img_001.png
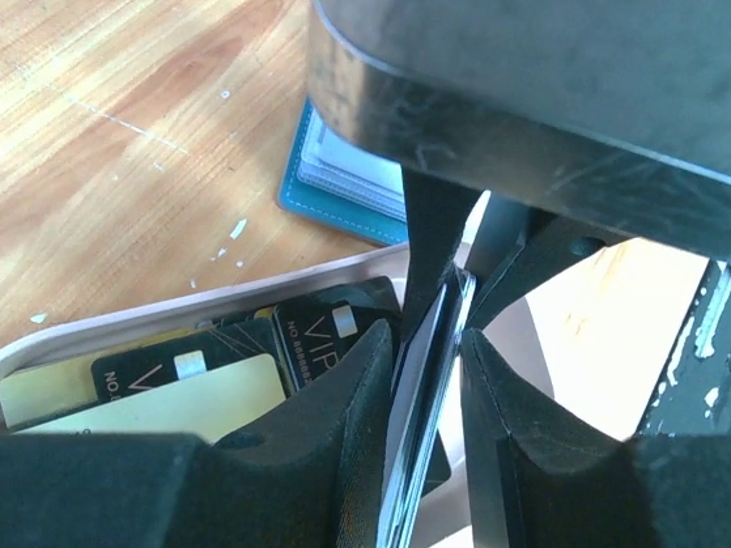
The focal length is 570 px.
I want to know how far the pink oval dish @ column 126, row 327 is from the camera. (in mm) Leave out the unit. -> 178
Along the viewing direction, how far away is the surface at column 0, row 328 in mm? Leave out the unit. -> 187
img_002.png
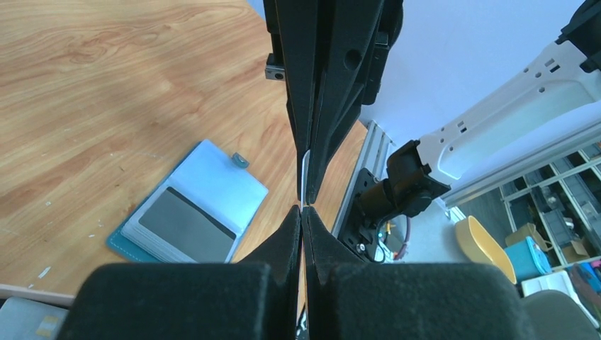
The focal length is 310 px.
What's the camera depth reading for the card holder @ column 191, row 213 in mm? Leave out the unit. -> 299
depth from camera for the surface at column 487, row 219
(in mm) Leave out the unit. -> 3823
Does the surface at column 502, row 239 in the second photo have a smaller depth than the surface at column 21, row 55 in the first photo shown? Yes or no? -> No
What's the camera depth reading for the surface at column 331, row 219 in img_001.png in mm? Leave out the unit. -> 228
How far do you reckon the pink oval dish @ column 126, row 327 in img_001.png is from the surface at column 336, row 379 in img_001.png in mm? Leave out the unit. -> 98
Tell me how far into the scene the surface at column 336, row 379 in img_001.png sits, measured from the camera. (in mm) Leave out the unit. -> 105
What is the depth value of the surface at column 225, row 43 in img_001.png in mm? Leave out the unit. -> 230
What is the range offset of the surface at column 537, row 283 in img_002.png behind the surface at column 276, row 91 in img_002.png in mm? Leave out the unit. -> 2623
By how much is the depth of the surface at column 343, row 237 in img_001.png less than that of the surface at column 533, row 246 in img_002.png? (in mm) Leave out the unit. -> 3244
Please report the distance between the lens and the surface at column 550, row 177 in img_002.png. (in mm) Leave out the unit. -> 4264
